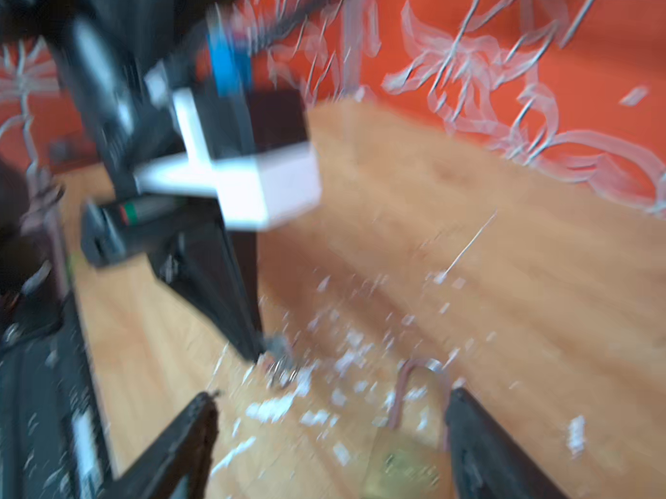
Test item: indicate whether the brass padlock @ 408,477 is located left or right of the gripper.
Right.

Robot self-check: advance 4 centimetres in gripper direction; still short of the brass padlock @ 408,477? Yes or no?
Yes.

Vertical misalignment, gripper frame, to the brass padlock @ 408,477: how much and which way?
Down: 16.6 centimetres.

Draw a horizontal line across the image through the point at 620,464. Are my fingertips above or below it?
Above.

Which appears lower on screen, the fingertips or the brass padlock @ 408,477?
The brass padlock @ 408,477.

